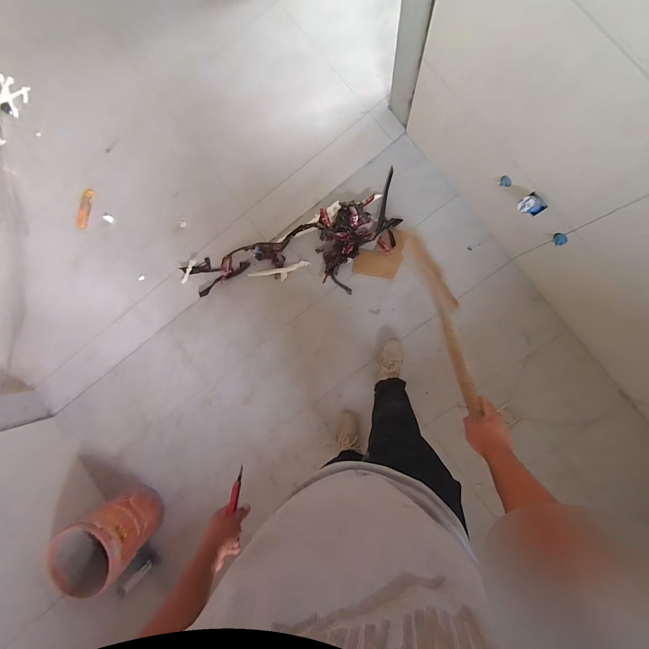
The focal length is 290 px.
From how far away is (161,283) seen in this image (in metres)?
1.58

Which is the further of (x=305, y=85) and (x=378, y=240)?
(x=305, y=85)

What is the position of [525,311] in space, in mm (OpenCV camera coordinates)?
(920, -59, 1303)

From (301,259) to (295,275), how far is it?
87 mm

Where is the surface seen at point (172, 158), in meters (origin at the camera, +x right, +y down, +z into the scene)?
(-0.832, -0.911, 1.562)

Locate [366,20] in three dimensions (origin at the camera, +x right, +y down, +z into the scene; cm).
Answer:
(21.5, -154.3, 144.9)

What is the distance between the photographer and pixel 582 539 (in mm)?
447

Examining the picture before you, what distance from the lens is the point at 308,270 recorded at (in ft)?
4.82

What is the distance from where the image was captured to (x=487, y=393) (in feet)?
4.57

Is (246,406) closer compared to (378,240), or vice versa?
(378,240)

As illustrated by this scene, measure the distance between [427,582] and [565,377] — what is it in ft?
4.80

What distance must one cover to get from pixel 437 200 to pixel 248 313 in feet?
3.63

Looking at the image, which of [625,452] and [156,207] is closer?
[625,452]

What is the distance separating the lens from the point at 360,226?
1413 mm

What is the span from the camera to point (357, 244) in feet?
4.58

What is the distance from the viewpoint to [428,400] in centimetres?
139.2

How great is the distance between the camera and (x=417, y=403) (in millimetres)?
1422

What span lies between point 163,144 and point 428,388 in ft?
6.38

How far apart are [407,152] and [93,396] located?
6.757 ft

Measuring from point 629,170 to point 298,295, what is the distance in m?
1.23

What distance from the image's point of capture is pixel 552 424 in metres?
1.31
